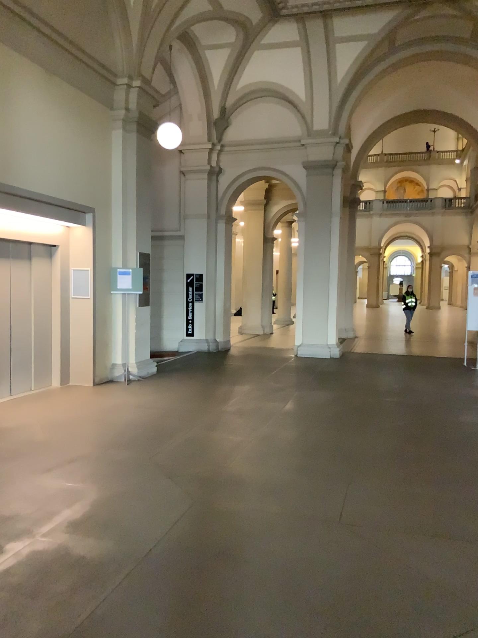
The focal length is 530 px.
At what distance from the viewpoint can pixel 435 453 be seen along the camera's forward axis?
4.82m

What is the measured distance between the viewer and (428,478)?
14.0ft

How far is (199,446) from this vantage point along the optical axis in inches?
194

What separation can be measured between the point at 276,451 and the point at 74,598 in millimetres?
2531

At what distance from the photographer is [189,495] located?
3844 millimetres

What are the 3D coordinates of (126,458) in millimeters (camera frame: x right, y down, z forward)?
(-955, 1259, 4551)

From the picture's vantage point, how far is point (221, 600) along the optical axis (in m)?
2.62

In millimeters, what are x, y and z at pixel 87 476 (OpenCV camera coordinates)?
(-1184, 1286, 4152)

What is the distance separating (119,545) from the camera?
3.12 meters

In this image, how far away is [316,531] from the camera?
3.35m

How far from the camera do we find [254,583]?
9.07 ft

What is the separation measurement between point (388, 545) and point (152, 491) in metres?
1.71

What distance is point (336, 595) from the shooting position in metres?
2.67

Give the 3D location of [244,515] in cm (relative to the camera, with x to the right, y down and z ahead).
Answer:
(4, 136, 354)
